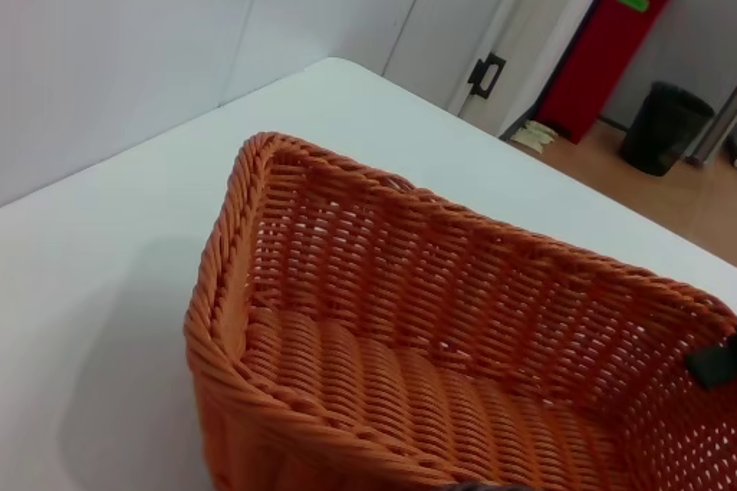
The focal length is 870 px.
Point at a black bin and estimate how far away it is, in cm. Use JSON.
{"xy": [664, 125], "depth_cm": 330.4}
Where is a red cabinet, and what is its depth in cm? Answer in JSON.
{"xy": [614, 40], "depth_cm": 319.5}
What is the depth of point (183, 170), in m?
0.592
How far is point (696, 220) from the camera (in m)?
3.118
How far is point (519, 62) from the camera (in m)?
2.614
